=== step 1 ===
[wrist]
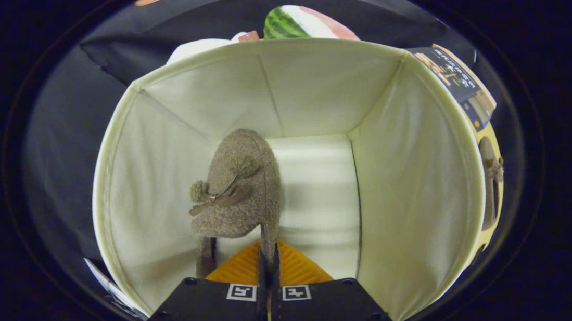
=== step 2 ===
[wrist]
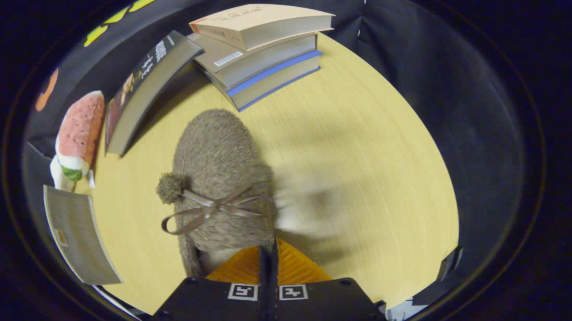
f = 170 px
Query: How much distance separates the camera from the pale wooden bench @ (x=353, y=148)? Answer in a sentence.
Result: The camera is 192 millimetres from the pale wooden bench @ (x=353, y=148).
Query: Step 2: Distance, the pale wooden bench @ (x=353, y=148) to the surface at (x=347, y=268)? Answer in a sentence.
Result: It comes to 165 millimetres.
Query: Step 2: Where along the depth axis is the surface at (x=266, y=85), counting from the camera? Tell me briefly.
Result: Close to 207 millimetres.
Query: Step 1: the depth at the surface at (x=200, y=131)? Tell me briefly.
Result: 197 millimetres from the camera.
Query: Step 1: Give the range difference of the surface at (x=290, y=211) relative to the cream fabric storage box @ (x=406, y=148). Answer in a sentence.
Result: The surface at (x=290, y=211) sits 101 millimetres further back.
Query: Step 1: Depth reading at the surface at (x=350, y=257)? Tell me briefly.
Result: Roughly 177 millimetres.
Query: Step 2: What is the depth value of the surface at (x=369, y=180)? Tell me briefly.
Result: Estimated at 179 millimetres.
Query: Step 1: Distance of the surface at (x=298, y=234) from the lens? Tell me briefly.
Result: About 196 millimetres from the camera.
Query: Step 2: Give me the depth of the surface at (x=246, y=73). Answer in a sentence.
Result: That's 181 millimetres.
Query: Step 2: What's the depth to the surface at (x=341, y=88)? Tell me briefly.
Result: Maybe 226 millimetres.
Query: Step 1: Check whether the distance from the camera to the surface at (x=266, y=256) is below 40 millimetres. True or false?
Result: False.
